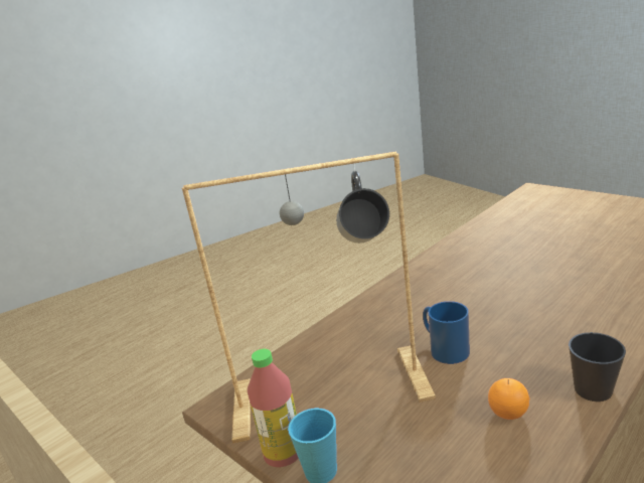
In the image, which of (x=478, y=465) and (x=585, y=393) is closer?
(x=478, y=465)

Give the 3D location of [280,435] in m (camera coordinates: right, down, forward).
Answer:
(-0.065, 0.304, 0.838)

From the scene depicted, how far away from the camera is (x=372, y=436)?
2.924 feet

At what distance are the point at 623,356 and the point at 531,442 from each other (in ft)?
0.681

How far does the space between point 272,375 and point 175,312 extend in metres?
2.130

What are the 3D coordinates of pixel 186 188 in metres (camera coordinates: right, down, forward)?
(-0.205, -0.080, 0.825)

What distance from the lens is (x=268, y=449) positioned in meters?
0.853

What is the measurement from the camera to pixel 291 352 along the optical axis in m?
1.150

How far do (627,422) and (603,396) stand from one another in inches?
40.18

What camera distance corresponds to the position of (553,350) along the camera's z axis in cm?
101.7

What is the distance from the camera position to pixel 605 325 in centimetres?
106.3

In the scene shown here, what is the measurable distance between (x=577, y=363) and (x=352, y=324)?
1.646 ft

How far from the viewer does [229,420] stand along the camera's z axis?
3.235ft

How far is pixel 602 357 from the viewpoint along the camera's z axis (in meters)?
0.906

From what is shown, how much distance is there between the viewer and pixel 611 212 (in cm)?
156.0

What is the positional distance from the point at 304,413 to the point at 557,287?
28.57 inches

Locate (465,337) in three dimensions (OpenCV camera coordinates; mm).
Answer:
(280, 188, 1015)

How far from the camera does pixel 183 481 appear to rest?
5.801 ft

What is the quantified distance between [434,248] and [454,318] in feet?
1.544
